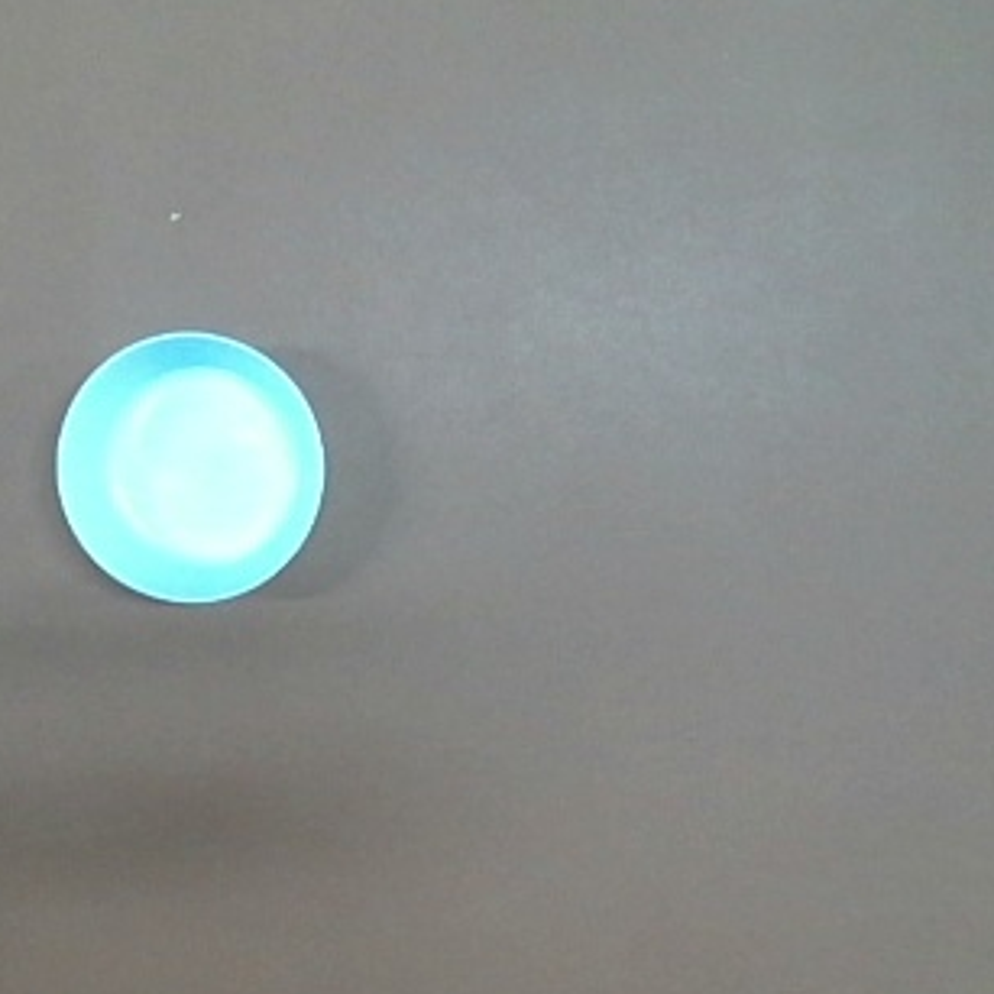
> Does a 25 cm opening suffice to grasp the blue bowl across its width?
Yes.
